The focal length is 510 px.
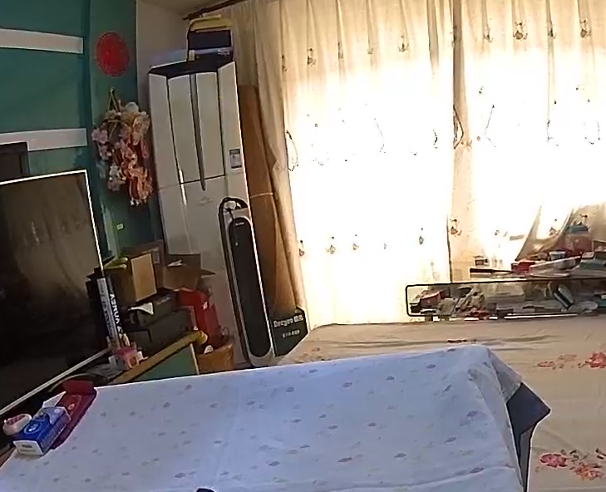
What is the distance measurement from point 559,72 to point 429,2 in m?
0.857

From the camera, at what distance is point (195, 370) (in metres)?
2.440

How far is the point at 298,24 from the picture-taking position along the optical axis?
3.058 metres

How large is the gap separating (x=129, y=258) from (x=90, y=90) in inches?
39.43

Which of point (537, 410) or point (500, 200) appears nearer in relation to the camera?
point (537, 410)

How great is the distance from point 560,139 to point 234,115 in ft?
6.030

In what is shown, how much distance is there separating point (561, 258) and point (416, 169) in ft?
3.205

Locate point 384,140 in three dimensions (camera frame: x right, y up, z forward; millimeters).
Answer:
(454, 631, 2969)

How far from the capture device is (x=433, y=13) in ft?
8.993

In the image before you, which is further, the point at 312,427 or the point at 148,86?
the point at 148,86

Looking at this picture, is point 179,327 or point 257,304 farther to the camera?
point 257,304

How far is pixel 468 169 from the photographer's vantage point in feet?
9.254

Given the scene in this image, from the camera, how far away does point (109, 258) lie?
8.609 ft

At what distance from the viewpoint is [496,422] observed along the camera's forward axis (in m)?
0.435

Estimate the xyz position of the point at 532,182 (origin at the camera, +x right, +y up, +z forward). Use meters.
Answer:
(1.261, 0.397, 2.680)

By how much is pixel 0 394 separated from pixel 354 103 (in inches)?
94.23

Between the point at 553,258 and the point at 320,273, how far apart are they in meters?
1.405

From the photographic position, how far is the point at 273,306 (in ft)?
10.081

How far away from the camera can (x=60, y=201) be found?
214.0 centimetres

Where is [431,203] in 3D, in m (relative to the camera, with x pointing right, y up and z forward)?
(0.734, 0.259, 2.930)

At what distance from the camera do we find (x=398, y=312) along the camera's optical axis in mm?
3014

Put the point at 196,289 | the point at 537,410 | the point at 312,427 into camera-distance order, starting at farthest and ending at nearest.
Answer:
1. the point at 196,289
2. the point at 537,410
3. the point at 312,427

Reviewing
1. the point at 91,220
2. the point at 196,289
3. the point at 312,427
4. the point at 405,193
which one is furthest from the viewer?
the point at 405,193
